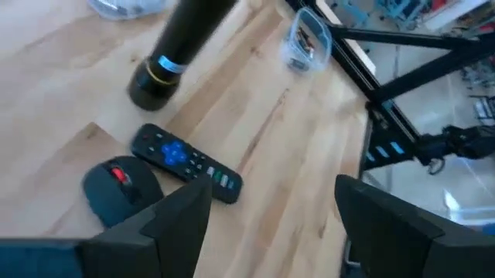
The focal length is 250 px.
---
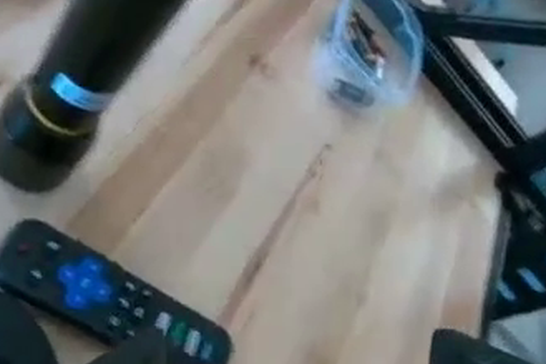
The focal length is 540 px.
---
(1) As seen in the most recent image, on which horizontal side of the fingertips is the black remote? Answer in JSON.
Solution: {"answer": "left"}
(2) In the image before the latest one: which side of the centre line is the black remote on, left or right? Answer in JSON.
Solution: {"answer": "left"}
